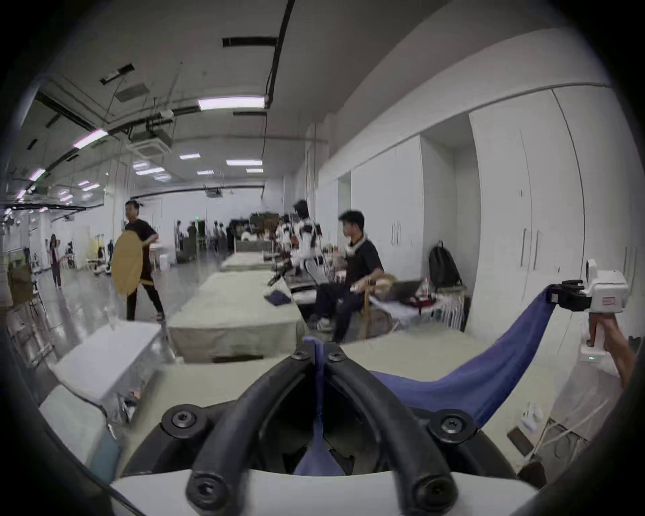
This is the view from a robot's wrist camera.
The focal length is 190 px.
What distance is the surface at column 252, row 111 from the camera at, in meters? Answer: 4.75 meters
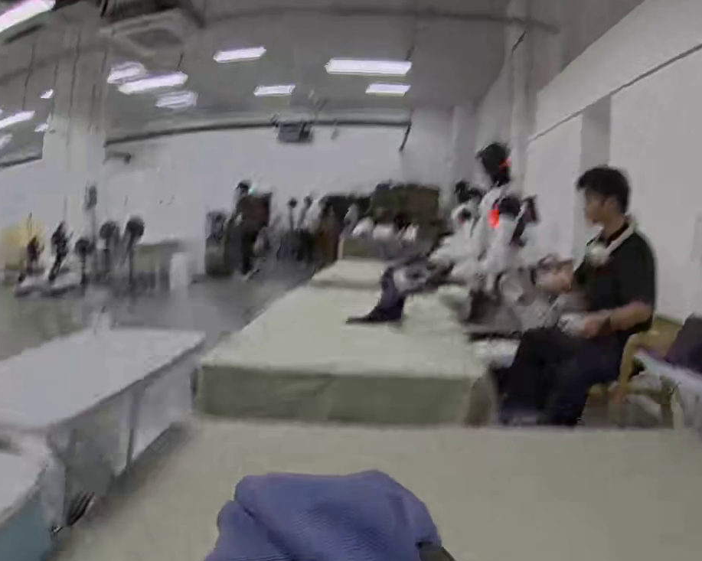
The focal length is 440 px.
What distance is the surface at column 650, row 118 from the camera at, in meters? Answer: 2.47 meters
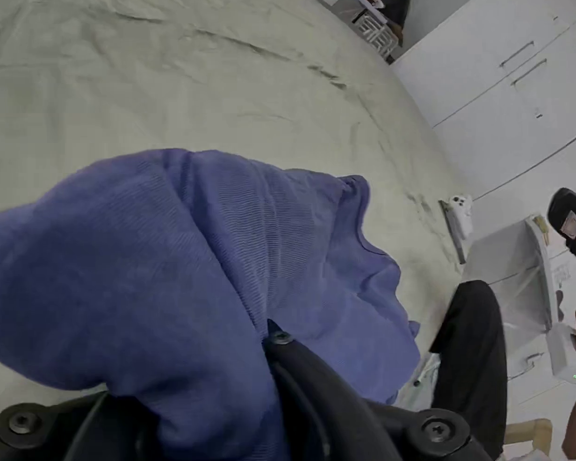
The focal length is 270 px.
What distance is the surface at column 178, row 83 from the camera at, in meters? Answer: 0.18 meters
